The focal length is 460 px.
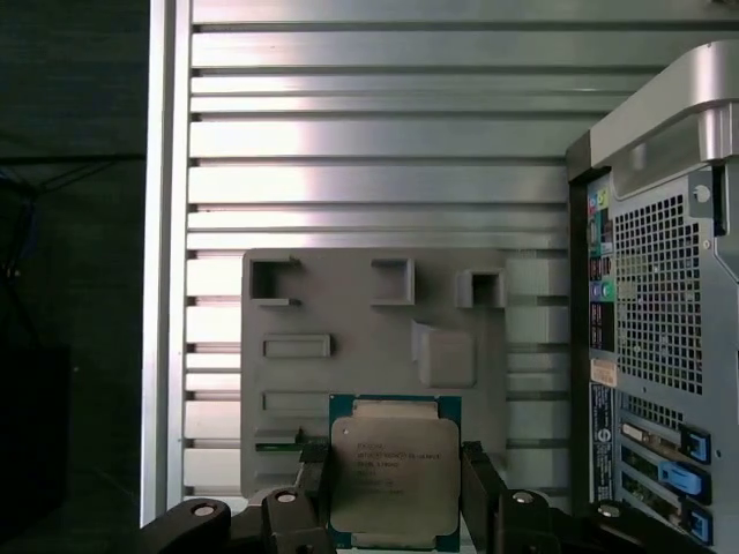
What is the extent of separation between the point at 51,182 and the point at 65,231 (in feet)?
0.491

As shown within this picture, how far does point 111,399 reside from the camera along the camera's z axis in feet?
3.985

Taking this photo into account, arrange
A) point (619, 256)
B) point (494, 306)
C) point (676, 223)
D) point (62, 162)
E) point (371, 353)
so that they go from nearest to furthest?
point (676, 223), point (619, 256), point (494, 306), point (371, 353), point (62, 162)

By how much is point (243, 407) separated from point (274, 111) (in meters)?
0.254

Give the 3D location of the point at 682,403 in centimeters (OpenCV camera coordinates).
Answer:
(17.7, 6.8, 25.4)

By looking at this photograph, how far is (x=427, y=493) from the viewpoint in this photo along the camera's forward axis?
149 millimetres

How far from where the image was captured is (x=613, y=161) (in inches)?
12.54

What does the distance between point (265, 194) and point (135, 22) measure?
125.0cm

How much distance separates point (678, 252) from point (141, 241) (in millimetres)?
1267

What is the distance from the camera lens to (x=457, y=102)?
39.4 cm

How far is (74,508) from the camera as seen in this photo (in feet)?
3.930

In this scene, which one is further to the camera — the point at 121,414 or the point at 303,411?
the point at 121,414

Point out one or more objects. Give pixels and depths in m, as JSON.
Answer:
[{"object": "computer case", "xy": [658, 347], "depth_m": 0.279}, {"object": "cpu", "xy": [395, 483], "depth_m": 0.150}, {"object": "narrow green strip", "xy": [277, 447], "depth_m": 0.353}, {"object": "grey tray", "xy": [370, 347], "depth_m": 0.379}]

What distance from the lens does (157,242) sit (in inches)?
15.34

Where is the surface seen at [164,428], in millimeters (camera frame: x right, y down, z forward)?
(-173, 126, 389)

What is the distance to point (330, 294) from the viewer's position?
38.2 centimetres

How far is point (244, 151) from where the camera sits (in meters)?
0.394

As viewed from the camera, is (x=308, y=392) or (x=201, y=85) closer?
(x=308, y=392)
